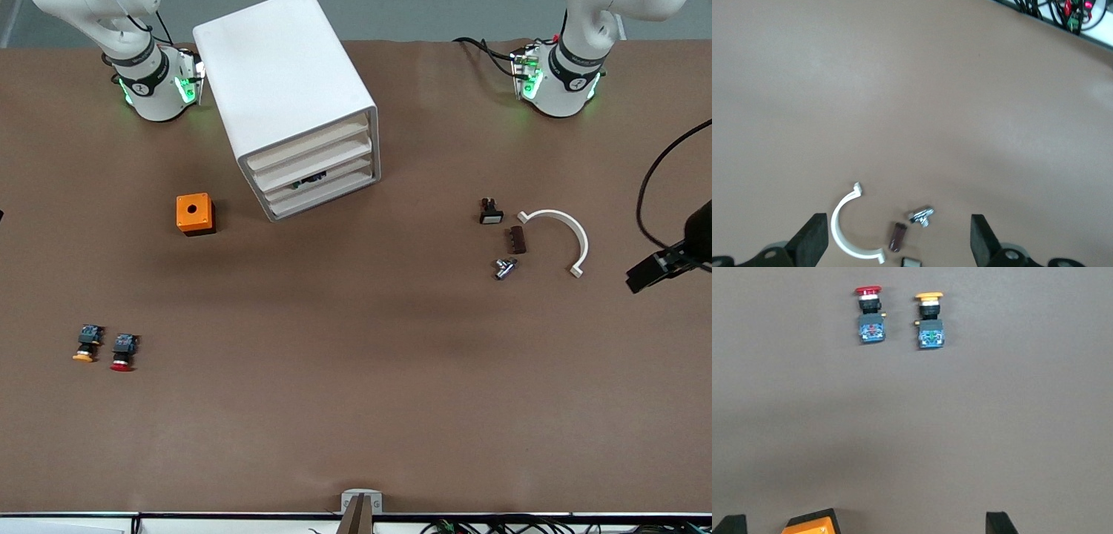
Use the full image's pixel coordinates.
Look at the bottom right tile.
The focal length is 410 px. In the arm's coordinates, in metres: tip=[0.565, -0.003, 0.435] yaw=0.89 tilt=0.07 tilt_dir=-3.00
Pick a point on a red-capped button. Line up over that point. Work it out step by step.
Red-capped button: pixel (868, 314)
Spot straight below the gripper: (898, 393)
Offset right in the picture ≈ -0.041 m
Offset up in the picture ≈ 0.114 m
Picture right, in the arm's axes = (cos(yaw), sin(yaw)) = (cos(0.89), sin(0.89)) = (0.629, 0.777)
Picture up, in the arm's axes = (-sin(yaw), cos(yaw)) = (-0.777, 0.629)
Move = offset right × picture right + offset up × picture up = -0.041 × (0.629, 0.777) + 0.114 × (-0.777, 0.629) = (-0.114, 0.040) m
New position = tip + move = (0.565, -0.003) + (-0.114, 0.040) = (0.451, 0.037) m
Distance to move = √((-0.114)² + 0.040²) = 0.121 m
Lined up before the move (within 0.02 m)? 0.121 ≥ 0.02, so no
